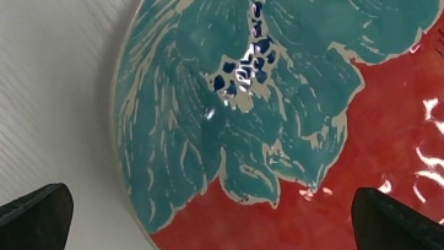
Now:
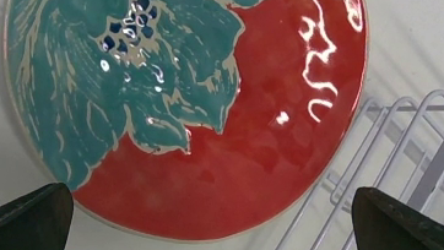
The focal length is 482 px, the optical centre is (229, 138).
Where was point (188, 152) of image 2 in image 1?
[276, 207]
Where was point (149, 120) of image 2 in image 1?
[242, 168]
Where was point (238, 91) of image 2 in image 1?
[342, 151]
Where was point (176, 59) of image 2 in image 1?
[284, 109]
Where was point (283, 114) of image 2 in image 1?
[386, 184]
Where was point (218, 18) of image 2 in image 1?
[338, 72]
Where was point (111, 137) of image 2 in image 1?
[201, 180]
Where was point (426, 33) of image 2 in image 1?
out of view
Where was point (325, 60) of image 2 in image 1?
out of view
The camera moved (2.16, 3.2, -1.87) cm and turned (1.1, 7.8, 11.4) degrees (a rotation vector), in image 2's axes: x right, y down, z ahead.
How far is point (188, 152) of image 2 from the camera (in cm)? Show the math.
Same point in image 1: (276, 207)
Lens distortion: small
Without the rotation = (276, 207) rotated by (-1.1, -7.8, -11.4) degrees = (224, 212)
Disparity in y = 212 - 152 = 60 px
Pixels from centre = 212 - 138 = 74 px
Depth = (focal length * move down - pixels from centre * move ahead) / disparity = (482 * 3.2 - 74 * (-1.87)) / 60 = (1542.4 - (-138.38)) / 60 = 1680.78 / 60 = 28.0 cm
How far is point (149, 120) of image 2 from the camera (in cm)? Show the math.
Same point in image 1: (242, 168)
Lens distortion: small
Without the rotation = (242, 168) rotated by (-1.1, -7.8, -11.4) degrees = (183, 181)
Disparity in y = 181 - 120 = 61 px
Pixels from centre = 181 - 138 = 43 px
Depth = (focal length * move down - pixels from centre * move ahead) / disparity = (482 * 3.2 - 43 * (-1.87)) / 61 = (1542.4 - (-80.41)) / 61 = 1622.81 / 61 = 26.6 cm
